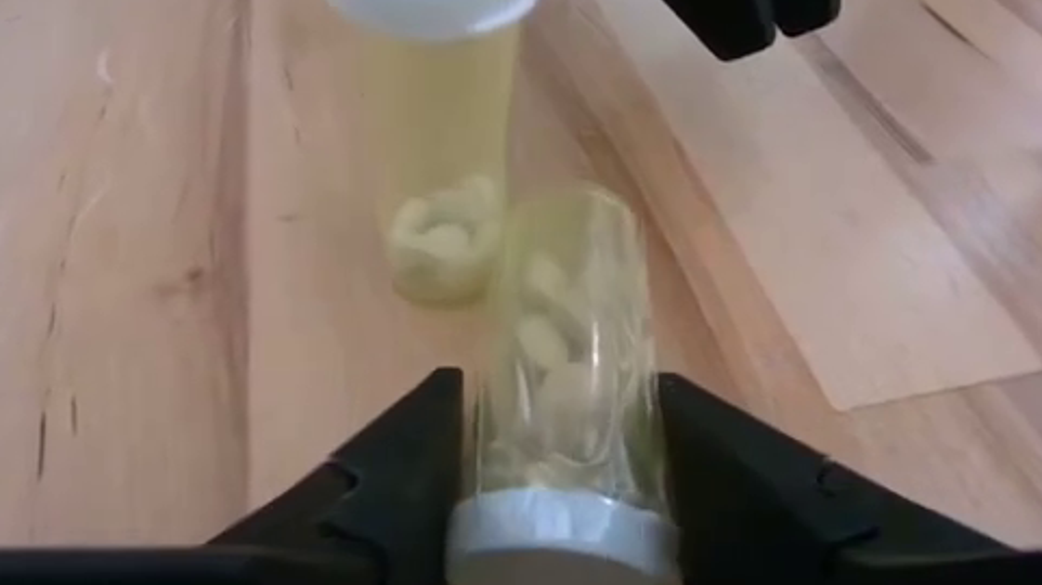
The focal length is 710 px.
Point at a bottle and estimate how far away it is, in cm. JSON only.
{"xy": [562, 536], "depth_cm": 7.0}
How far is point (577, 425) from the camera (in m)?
0.08
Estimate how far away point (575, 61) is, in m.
0.15
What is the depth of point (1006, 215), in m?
0.12
